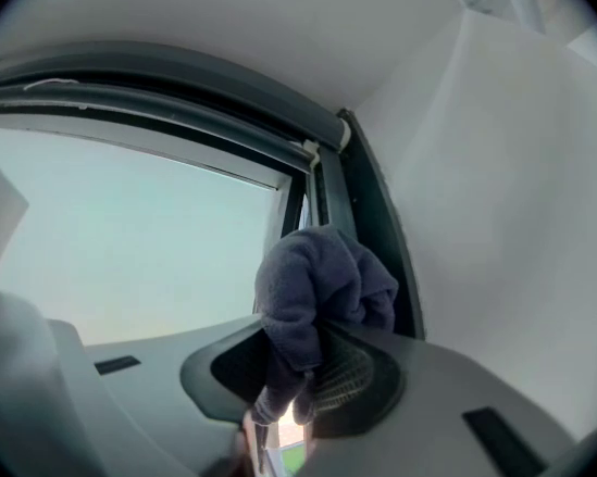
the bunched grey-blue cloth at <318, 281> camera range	4 inches
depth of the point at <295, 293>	3 inches
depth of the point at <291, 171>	8 inches
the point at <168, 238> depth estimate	7 inches
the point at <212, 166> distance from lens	7 inches
